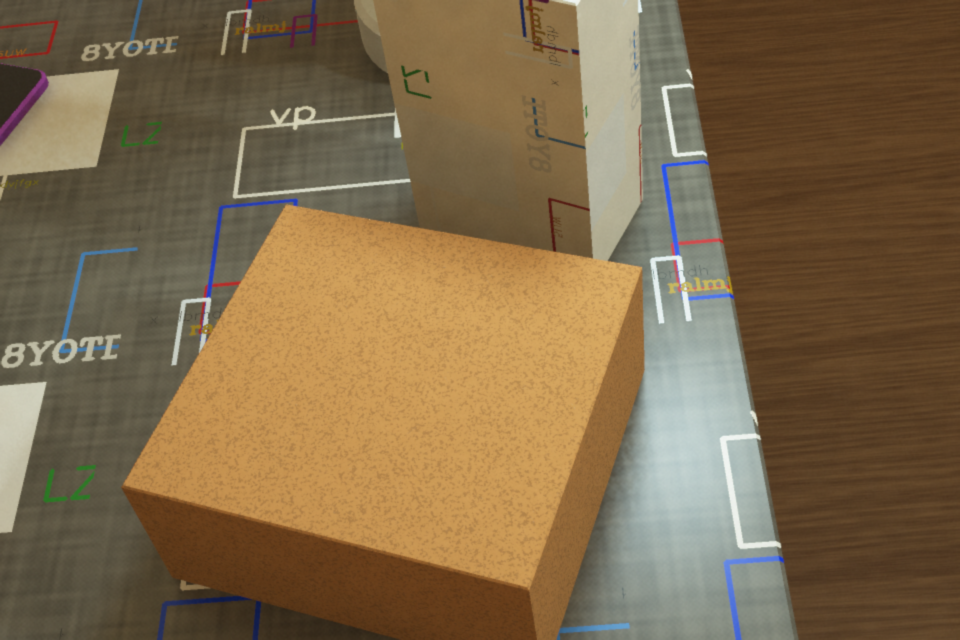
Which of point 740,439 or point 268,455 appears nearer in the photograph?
point 268,455

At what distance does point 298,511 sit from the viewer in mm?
516

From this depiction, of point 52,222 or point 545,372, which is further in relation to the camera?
point 52,222

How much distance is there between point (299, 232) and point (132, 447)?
0.131m

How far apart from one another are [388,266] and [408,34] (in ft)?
0.340

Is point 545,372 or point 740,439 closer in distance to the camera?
point 545,372

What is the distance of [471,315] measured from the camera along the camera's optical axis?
56.9 centimetres

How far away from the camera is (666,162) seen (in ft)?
2.362

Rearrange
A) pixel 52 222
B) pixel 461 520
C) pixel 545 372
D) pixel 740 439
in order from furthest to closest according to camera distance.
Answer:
pixel 52 222 → pixel 740 439 → pixel 545 372 → pixel 461 520

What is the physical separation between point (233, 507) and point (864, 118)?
1.423m

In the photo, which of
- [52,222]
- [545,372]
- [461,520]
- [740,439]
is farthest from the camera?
[52,222]

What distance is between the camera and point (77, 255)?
72.3 cm

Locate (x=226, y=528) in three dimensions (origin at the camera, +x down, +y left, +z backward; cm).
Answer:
(8.2, 9.9, -53.0)

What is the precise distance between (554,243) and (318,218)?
0.390ft

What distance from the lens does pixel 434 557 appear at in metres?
0.497

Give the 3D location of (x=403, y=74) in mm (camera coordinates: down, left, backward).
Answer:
(-112, 35, -621)

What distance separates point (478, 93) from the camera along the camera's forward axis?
607mm

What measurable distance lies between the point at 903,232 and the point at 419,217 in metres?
1.085

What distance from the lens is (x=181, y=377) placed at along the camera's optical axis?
26.02 inches

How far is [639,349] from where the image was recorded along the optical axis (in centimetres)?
60.9

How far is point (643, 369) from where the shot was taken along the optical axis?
62.9 cm

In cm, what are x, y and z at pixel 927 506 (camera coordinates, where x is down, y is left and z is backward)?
(19.2, -46.0, -139.3)
